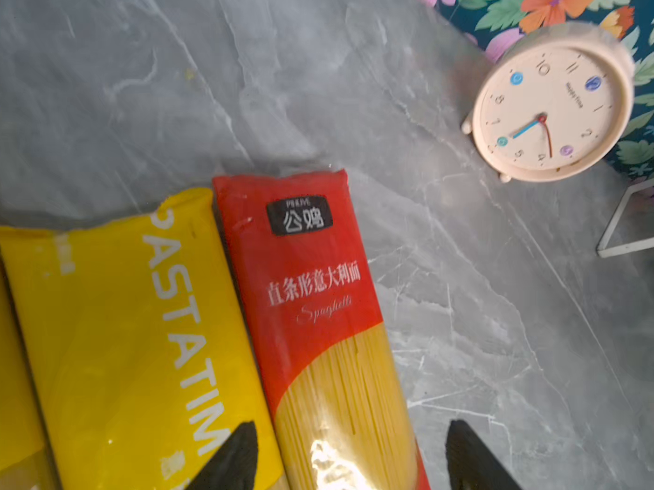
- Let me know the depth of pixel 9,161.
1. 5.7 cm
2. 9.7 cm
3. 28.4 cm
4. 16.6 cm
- 4.
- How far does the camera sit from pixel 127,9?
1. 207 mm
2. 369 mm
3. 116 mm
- 1.
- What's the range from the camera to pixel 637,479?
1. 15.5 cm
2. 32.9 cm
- 2.
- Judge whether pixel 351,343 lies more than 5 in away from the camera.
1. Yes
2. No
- 1.
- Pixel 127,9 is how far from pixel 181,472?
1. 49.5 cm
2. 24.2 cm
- 2.
